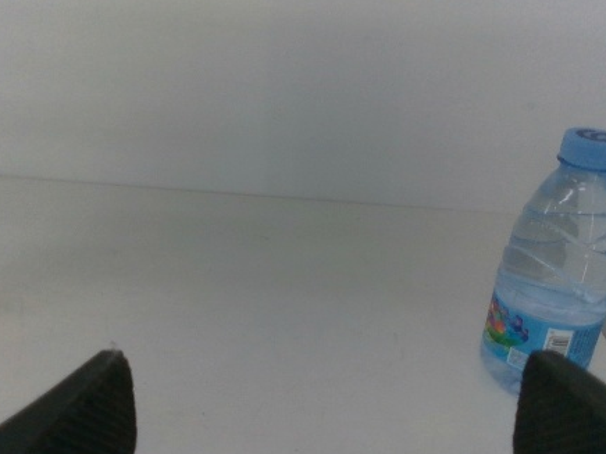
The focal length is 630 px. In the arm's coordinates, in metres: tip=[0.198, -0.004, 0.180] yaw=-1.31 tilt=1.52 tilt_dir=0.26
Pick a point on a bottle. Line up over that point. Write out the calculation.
Bottle: pixel (560, 263)
Going straight down, the gripper lands: below the image
Offset right in the image ≈ 0.147 m
Offset up in the image ≈ 0.225 m
Image right, in the arm's axes = (cos(yaw), sin(yaw)) = (cos(-1.31), sin(-1.31)) = (0.258, -0.966)
Image up, in the arm's axes = (-sin(yaw), cos(yaw)) = (0.966, 0.258)
Move = offset right × image right + offset up × image up = 0.147 × (0.258, -0.966) + 0.225 × (0.966, 0.258) = (0.255, -0.084) m
Goal = tip + move = (0.198, -0.004) + (0.255, -0.084) = (0.453, -0.088) m
Distance to move = √(0.255² + (-0.084)²) = 0.268 m
Already lined up (within 0.02 m)? 0.268 ≥ 0.02, so no
